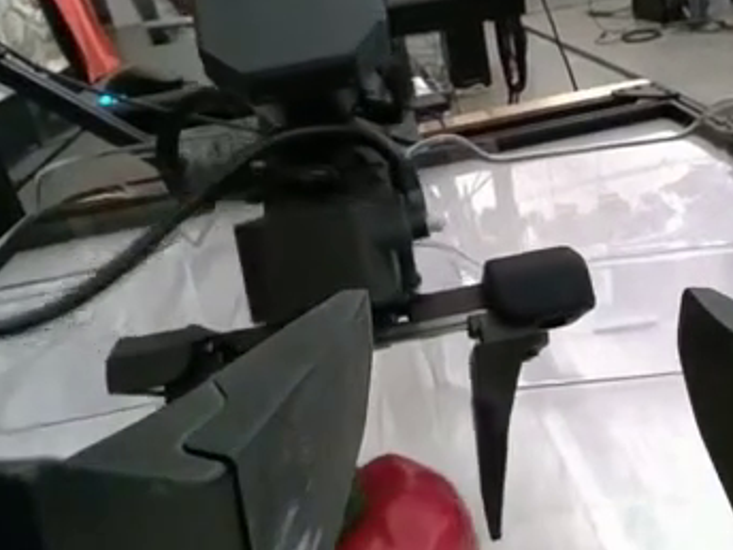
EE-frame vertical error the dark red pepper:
0.143m down.
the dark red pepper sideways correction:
0.031m to the left.
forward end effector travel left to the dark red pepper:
0.093m.
